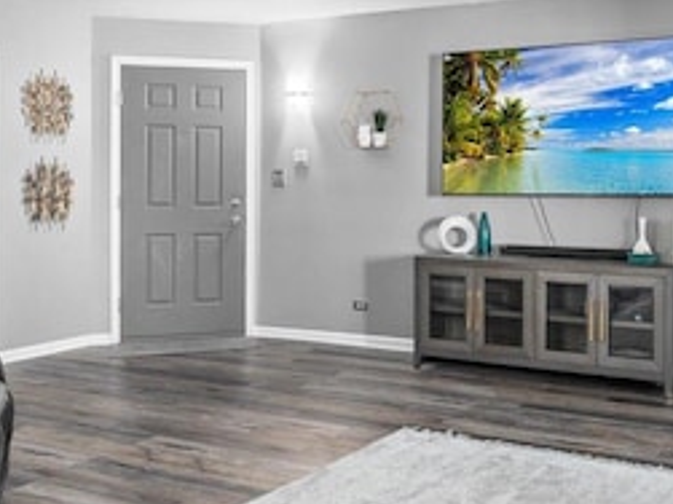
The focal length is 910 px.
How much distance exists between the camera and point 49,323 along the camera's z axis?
21.2 ft

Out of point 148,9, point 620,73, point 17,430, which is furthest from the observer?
point 148,9

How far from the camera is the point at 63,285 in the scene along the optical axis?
6515 millimetres

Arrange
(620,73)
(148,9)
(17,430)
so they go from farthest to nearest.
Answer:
(148,9)
(620,73)
(17,430)

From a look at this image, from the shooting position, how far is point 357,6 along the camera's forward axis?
240 inches

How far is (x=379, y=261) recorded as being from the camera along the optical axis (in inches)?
253

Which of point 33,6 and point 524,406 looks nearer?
point 524,406

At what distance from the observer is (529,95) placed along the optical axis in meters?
5.68

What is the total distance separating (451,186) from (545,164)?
69cm

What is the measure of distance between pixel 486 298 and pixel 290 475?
7.46 ft

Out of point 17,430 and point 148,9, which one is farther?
point 148,9

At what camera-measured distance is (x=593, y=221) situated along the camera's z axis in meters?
5.53

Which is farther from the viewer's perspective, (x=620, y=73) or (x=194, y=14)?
(x=194, y=14)

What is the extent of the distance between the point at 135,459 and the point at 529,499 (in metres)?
1.66

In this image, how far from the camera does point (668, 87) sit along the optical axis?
204 inches

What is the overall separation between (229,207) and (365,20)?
173cm

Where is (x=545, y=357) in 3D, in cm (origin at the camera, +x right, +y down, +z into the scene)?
(123, 62, 529)

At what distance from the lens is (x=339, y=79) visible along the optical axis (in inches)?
256

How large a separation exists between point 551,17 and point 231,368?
2.98 metres

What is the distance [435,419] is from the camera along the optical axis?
4.48 meters

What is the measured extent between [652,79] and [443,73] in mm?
1419

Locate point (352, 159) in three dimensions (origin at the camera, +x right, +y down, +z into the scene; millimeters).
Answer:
(128, -666, 6487)

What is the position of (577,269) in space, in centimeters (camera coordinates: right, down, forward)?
(139, 10, 515)
